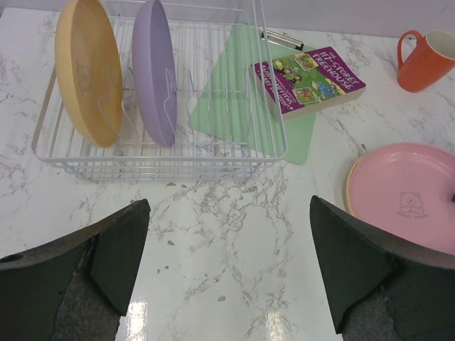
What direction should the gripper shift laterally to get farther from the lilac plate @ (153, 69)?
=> right
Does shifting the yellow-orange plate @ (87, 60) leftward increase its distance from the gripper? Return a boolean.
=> true
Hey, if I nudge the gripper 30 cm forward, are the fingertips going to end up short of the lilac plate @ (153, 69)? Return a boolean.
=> false
